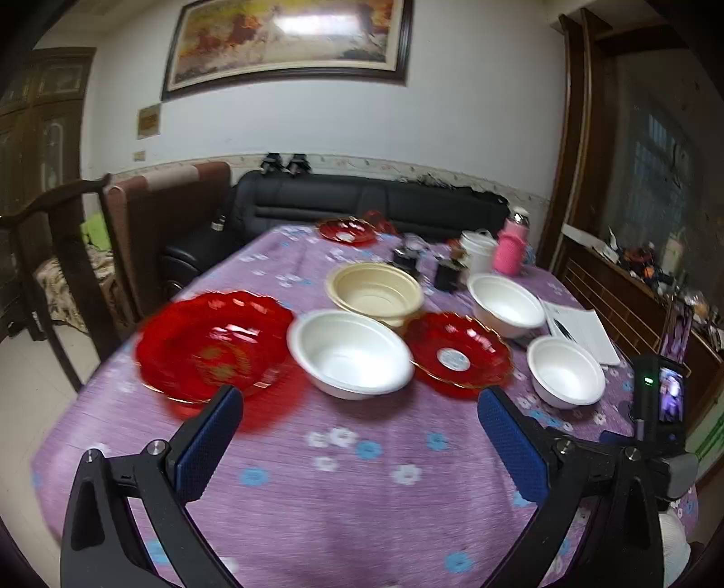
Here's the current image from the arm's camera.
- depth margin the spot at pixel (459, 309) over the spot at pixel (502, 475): 28.1 cm.
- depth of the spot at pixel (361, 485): 20.3 cm.
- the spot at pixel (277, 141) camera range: 160.6 cm.
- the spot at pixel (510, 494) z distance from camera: 19.2 cm.
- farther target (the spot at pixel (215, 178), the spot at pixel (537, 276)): The spot at pixel (215, 178).
